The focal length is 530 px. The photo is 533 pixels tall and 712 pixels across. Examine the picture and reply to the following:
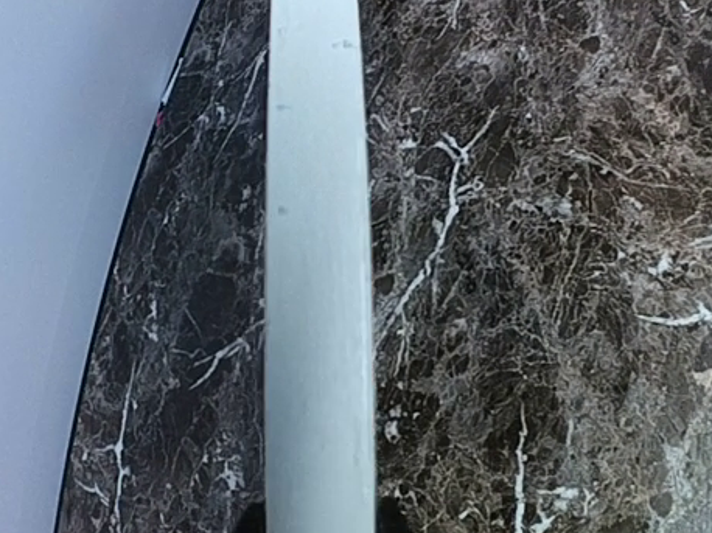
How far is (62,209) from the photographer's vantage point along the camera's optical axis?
52.7 cm

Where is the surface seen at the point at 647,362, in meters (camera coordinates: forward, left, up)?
(0.309, -0.190, -0.064)

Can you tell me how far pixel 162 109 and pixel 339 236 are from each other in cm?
59.5

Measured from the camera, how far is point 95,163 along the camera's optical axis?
0.551m

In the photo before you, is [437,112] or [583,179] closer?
[583,179]

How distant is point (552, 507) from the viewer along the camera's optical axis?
31.9 cm

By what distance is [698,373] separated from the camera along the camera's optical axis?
0.957 feet

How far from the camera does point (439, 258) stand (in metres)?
0.393

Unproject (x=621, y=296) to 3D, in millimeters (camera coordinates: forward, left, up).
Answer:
(326, -177, -21)

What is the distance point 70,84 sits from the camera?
0.502m

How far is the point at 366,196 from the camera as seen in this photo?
0.082 m

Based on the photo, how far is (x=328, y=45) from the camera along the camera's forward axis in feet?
0.283

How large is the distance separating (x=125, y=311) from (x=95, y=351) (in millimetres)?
69

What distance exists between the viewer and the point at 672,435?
11.50 inches

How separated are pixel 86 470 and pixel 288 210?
597 millimetres

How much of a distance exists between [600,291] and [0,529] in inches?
27.21

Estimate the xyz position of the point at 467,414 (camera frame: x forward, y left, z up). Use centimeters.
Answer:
(36.1, -7.9, -10.3)

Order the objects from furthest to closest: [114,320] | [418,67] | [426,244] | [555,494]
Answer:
[114,320] > [418,67] > [426,244] > [555,494]

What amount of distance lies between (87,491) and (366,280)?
604mm

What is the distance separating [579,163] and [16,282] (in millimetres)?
549

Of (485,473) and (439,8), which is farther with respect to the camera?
(439,8)

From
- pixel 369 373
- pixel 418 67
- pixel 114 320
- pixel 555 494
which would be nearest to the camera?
pixel 369 373
